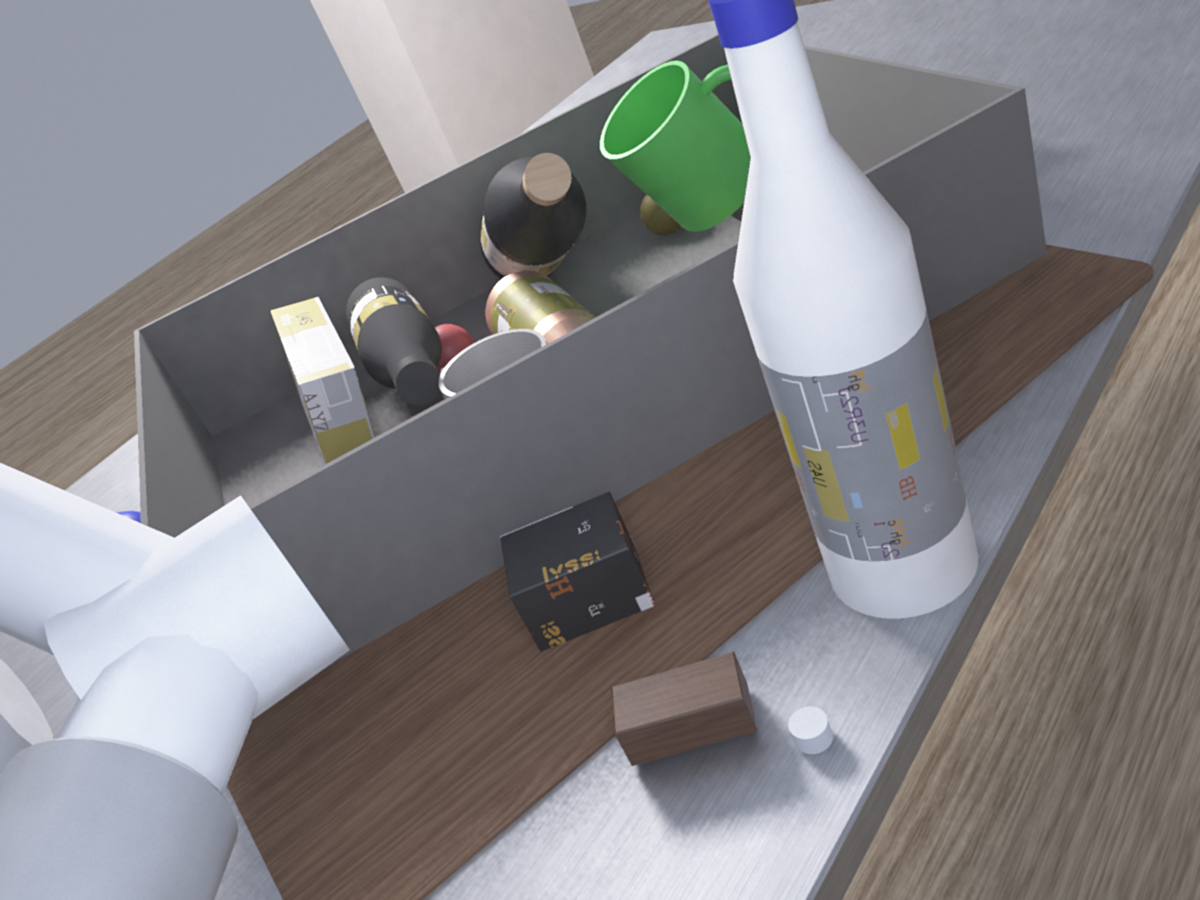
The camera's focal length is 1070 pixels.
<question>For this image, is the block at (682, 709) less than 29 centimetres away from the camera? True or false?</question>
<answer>False.</answer>
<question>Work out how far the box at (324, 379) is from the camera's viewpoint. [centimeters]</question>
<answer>74.8</answer>
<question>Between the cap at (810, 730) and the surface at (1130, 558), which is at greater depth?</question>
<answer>surface at (1130, 558)</answer>
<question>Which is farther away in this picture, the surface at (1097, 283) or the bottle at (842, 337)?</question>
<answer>surface at (1097, 283)</answer>
